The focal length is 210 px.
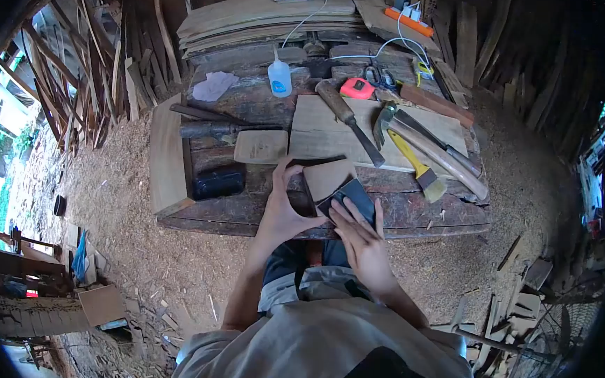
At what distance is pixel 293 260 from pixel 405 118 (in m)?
0.506

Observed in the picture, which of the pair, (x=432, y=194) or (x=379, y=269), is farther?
(x=432, y=194)

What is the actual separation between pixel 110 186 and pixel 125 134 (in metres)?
0.536

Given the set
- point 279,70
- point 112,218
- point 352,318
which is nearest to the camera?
point 352,318

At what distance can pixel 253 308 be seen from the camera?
0.371 m

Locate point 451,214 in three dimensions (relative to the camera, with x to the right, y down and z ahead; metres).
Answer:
(0.327, 0.054, 0.383)

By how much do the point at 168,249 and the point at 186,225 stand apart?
1.107 m

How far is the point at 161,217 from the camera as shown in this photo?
0.388 meters

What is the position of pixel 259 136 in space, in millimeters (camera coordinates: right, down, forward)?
(-82, -102, 401)

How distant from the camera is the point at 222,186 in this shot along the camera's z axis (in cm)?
40.8

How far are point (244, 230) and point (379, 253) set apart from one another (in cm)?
24.7

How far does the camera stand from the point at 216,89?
47.8cm

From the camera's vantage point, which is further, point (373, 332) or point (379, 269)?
point (379, 269)

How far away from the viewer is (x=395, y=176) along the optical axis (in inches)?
16.34

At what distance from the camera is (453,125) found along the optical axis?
0.431 m

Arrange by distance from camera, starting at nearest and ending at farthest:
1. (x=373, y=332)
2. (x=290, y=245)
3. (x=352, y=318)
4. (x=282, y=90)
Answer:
(x=373, y=332)
(x=352, y=318)
(x=282, y=90)
(x=290, y=245)

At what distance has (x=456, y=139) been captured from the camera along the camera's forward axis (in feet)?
1.384

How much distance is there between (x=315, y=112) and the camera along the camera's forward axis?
0.441 metres

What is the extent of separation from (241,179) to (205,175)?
81 millimetres

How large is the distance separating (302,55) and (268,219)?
18.16 inches

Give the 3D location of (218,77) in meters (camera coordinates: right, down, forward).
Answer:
(-0.220, -0.298, 0.481)

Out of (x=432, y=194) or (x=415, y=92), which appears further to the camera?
(x=415, y=92)

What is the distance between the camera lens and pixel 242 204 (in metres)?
0.400
